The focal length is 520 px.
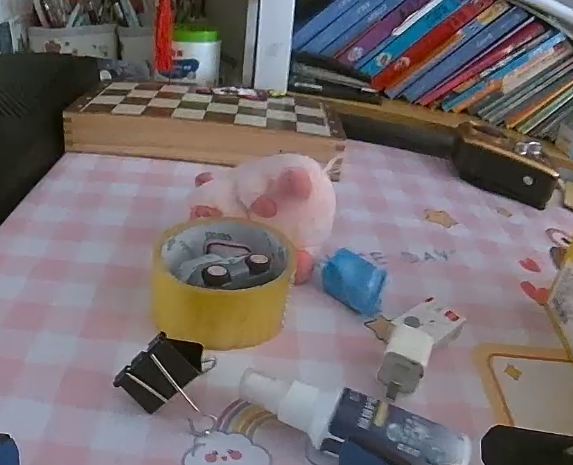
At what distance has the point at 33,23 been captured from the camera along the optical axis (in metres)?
0.722

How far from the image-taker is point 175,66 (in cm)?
66.4

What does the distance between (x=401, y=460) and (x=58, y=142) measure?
19.19 inches

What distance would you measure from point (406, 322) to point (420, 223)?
181mm

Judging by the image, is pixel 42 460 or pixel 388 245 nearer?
pixel 42 460

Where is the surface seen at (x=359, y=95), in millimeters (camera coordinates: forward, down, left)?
(675, -183, -102)

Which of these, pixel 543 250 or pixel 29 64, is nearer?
pixel 543 250

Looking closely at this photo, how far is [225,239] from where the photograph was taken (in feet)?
1.103

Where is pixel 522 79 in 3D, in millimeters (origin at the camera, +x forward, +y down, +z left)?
(703, -238, -362)

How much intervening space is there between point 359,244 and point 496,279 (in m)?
0.126

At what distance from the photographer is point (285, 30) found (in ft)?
1.948

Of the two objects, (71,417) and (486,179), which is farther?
(486,179)

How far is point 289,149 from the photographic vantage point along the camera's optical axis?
51.0 centimetres

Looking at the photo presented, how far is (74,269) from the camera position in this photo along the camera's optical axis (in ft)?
1.103

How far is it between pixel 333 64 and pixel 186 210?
1.197 ft

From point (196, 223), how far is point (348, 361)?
13.0 centimetres

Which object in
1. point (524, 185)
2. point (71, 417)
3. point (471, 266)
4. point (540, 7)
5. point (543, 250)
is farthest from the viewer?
point (540, 7)

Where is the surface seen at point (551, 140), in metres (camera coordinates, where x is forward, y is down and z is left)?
(0.740, -0.159, -0.426)

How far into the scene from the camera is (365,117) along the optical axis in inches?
26.94

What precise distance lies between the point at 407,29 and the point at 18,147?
1.703ft

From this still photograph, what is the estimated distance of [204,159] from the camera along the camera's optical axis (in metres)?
0.511

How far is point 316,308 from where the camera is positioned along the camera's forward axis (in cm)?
34.3

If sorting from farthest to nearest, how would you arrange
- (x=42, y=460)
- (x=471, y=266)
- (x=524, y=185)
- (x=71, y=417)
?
(x=524, y=185) → (x=471, y=266) → (x=71, y=417) → (x=42, y=460)
